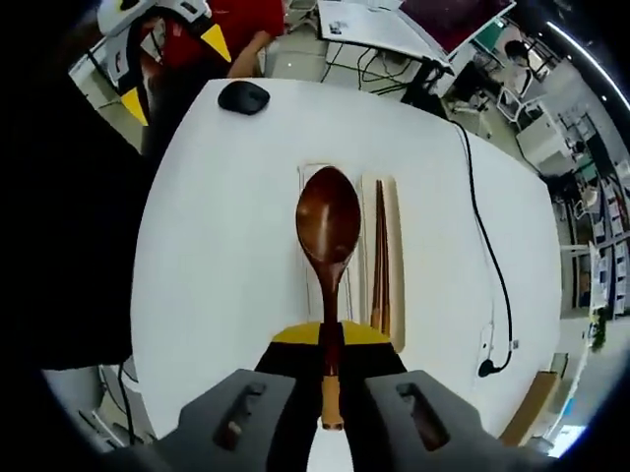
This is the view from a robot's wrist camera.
Operator: As seen in the photo, which lies farther from the camera: the dark brown wooden spoon at 328,236 or the surface at 427,210? Reply in plain English.
Robot: From the camera's viewpoint, the farther of the dark brown wooden spoon at 328,236 and the surface at 427,210 is the surface at 427,210.
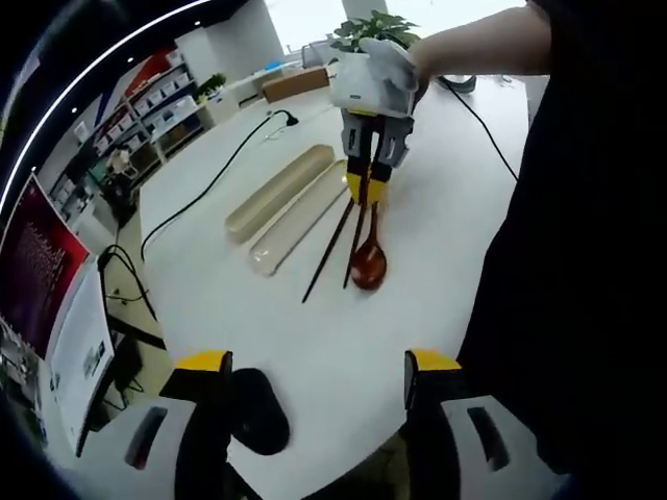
Operator: As seen in the photo, which lies farther from the camera: the spoon at 367,264 or the black mouse at 255,411? Reply in plain English.
Robot: From the camera's viewpoint, the farther of the spoon at 367,264 and the black mouse at 255,411 is the spoon.
